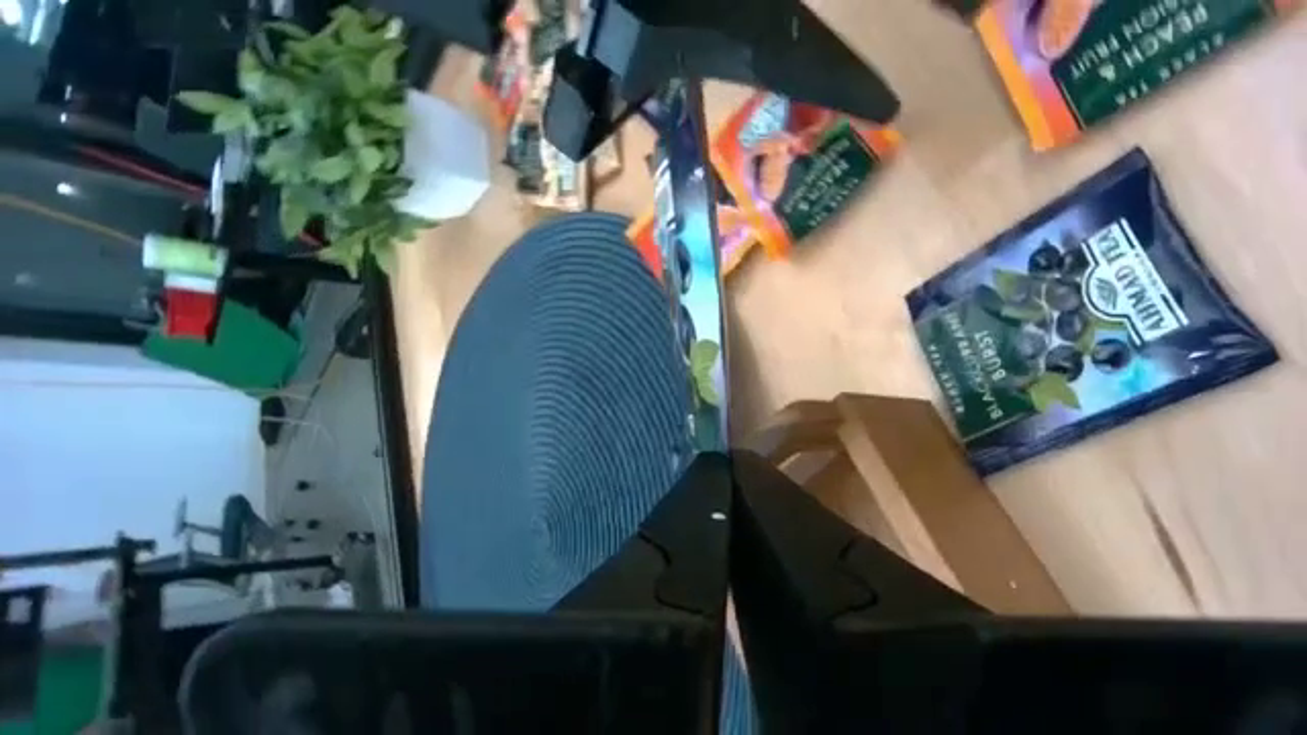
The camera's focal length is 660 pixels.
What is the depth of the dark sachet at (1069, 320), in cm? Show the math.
Physical size: about 6.4 cm
Edge pixels: (1012, 229), (1131, 417)
Size in pixels = sqrt((1131 - 1012)^2 + (417 - 229)^2) = 222 px
Distance from the camera = focal length * physical size / size in pixels = 660 * 6.4 / 222 = 19.0 cm
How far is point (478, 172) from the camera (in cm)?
48.2
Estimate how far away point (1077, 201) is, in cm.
18.6
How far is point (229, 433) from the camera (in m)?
3.882
